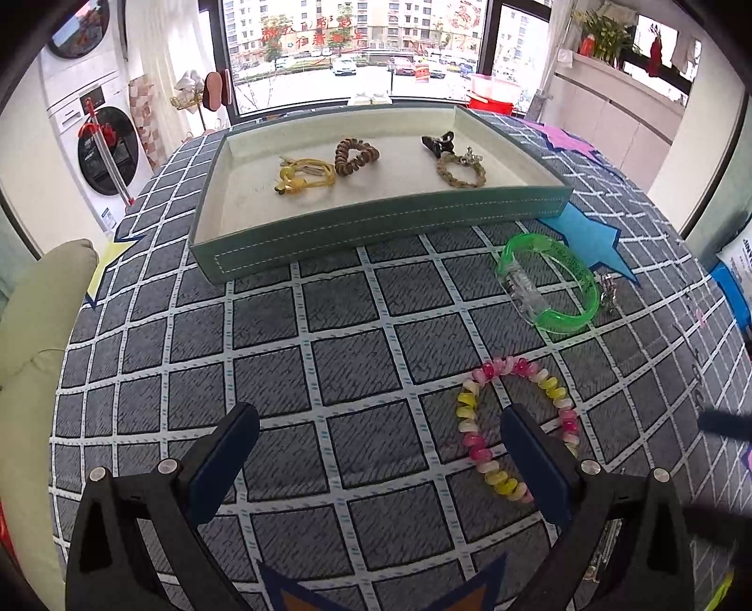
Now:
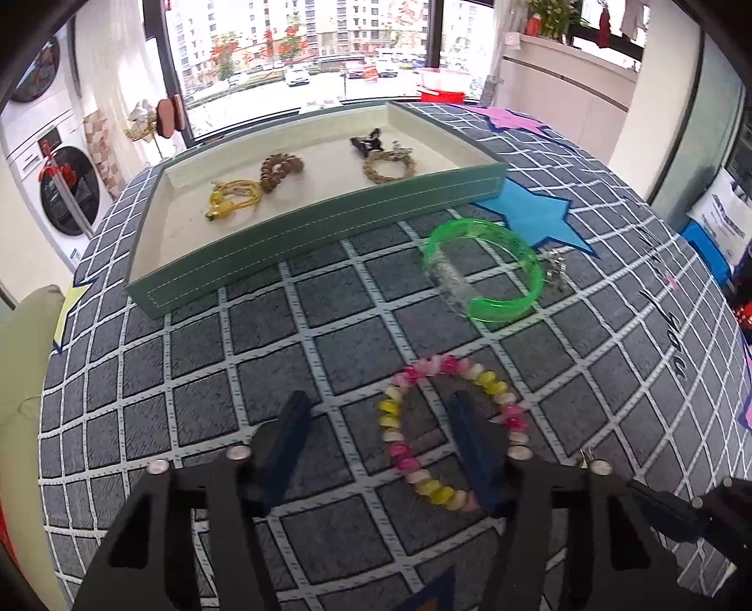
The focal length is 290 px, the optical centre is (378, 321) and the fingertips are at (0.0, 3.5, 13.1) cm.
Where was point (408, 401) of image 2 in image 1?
[482, 396]
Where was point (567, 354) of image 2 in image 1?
[612, 371]
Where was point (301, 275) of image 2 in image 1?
[380, 263]
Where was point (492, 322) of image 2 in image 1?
[554, 333]
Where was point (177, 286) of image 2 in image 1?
[248, 254]
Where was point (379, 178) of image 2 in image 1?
[454, 181]
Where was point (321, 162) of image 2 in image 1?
[393, 155]
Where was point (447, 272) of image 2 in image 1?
[522, 281]
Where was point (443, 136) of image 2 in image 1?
[510, 149]
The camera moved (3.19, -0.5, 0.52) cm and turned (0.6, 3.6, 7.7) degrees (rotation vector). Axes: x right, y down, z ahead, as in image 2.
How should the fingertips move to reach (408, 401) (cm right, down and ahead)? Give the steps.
Same point in image 1: (482, 396)
Lens distortion: too large to triangulate
Depth ~ 12.5 cm
Right of the camera ~ 1.3 cm
Down from the camera ~ 3.6 cm
Offset = (right, down, depth) - fingertips = (1.3, 3.6, 12.5) - (0.0, 3.5, 13.1) = (1.3, 0.1, -0.6) cm
Would the fingertips close on that exact spot? yes
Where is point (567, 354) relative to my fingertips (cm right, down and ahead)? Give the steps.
Same point in image 1: (612, 371)
Lens distortion: too large to triangulate
Depth ~ 13.7 cm
Right of the camera ~ 10.6 cm
Down from the camera ~ 1.8 cm
Offset = (right, down, depth) - fingertips = (10.6, 1.8, 13.7) - (0.0, 3.5, 13.1) = (10.6, -1.7, 0.6) cm
Would the fingertips close on that exact spot? no
